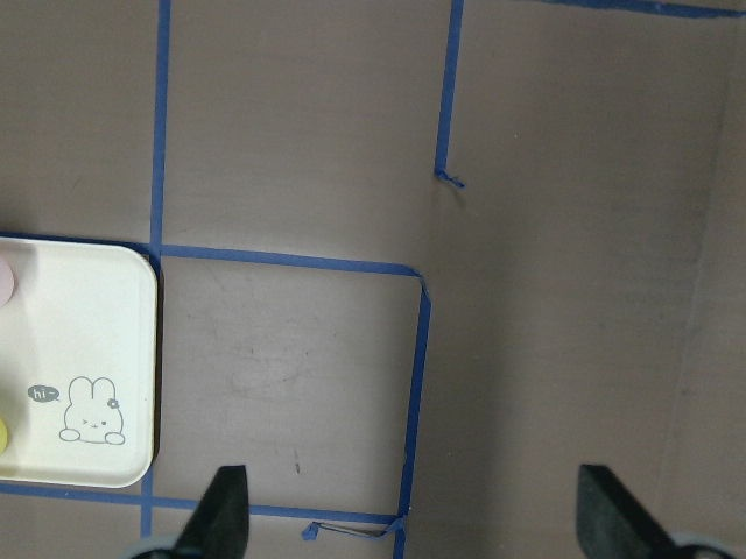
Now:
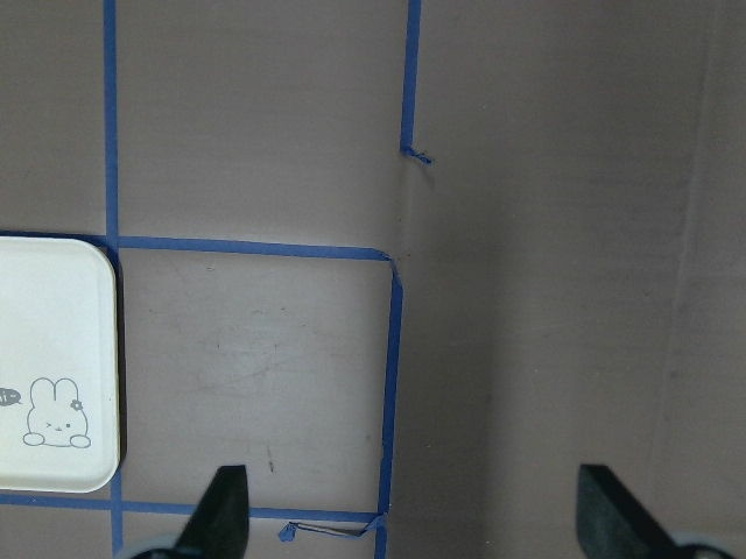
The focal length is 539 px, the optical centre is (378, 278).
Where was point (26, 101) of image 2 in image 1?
[79, 113]
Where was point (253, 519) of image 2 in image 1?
[277, 518]
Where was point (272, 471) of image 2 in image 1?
[298, 472]
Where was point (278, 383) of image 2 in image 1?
[307, 389]
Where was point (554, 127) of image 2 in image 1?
[580, 156]
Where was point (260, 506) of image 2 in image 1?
[286, 505]
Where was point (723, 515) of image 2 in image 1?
[725, 528]
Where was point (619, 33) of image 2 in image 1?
[645, 69]
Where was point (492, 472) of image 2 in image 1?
[508, 480]
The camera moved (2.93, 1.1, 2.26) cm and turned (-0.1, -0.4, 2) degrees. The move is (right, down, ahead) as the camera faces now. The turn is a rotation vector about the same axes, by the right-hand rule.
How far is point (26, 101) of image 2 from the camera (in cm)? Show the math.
In image 1: (79, 113)
Lens distortion: small
Corrected for the turn = (79, 113) rotated by (0.1, 0.4, -2) degrees = (78, 123)
Parallax in x = 78 − 26 = 52 px
Pixels from centre = 78 − 378 = -300 px
Depth = (focal length × move right − pixels from centre × move ahead) ÷ parallax = (539 × 2.93 − (-300) × 2.26) ÷ 52 = (1579.27 − (-678)) ÷ 52 = 2257.27 ÷ 52 = 43.4 cm
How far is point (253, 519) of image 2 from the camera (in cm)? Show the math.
In image 1: (277, 518)
Lens distortion: small
Corrected for the turn = (277, 518) rotated by (0.1, 0.4, -2) degrees = (289, 520)
Parallax in x = 289 − 253 = 36 px
Pixels from centre = 289 − 378 = -89 px
Depth = (focal length × move right − pixels from centre × move ahead) ÷ parallax = (539 × 2.93 − (-89) × 2.26) ÷ 36 = (1579.27 − (-201.14)) ÷ 36 = 1780.41 ÷ 36 = 49.5 cm
